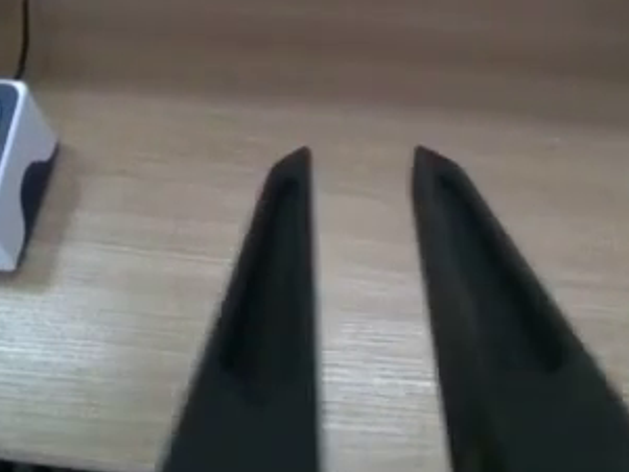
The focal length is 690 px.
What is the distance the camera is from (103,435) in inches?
12.93

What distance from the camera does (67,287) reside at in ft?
1.20

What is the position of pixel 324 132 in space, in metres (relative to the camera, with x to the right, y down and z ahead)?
(0.007, -0.064, 0.421)

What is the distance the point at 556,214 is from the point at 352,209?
0.12m

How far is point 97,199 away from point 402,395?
20.3cm

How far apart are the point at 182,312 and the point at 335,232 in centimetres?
9.6

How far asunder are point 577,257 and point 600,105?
113 millimetres

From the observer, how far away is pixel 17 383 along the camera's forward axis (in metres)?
0.34

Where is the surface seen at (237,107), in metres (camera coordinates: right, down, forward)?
(-0.049, -0.081, 0.428)

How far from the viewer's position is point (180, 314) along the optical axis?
1.180 ft

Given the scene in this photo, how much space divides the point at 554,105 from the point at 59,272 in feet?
1.04

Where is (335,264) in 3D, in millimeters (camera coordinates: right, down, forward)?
(12, 15, 380)

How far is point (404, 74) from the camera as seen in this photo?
0.45m

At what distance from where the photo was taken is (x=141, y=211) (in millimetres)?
389

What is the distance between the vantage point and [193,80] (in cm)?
43.7

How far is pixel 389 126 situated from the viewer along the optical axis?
424mm

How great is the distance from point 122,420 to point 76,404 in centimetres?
2.5

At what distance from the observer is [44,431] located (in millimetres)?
328
